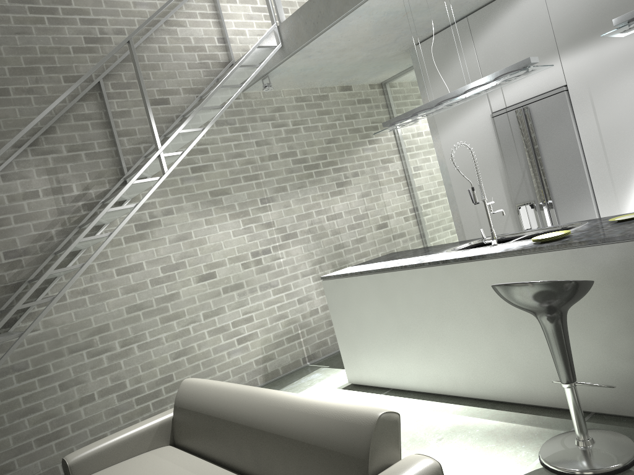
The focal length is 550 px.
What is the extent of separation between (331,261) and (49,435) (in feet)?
10.6

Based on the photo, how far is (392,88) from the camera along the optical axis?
6993mm

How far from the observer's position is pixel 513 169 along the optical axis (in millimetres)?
5164

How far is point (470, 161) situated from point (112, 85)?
3.53 m

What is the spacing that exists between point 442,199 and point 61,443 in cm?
479

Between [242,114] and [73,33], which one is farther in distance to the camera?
[242,114]

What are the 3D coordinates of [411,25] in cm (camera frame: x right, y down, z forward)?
(88, -198, 511)

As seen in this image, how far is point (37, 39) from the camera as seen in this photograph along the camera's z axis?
4707 mm

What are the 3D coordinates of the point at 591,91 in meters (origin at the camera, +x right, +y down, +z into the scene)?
(2.26, -1.20, 4.51)

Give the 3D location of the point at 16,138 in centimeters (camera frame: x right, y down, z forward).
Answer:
(-201, -66, 366)

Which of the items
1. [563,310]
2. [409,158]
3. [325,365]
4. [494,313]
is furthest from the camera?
[409,158]

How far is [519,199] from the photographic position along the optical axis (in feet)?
17.0

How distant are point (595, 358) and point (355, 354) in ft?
6.73

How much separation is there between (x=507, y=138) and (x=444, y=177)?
2.86ft

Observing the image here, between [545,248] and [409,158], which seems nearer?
[545,248]

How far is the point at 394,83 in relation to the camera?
6.96 m

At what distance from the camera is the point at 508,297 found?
258 cm

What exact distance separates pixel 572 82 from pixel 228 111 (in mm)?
3264

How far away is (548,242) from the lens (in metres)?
3.15

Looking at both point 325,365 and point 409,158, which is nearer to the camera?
point 325,365

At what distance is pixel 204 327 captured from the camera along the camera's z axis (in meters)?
5.23

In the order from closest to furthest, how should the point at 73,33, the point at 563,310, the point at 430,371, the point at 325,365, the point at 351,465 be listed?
1. the point at 351,465
2. the point at 563,310
3. the point at 430,371
4. the point at 73,33
5. the point at 325,365

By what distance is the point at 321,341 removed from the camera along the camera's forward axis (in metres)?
6.00
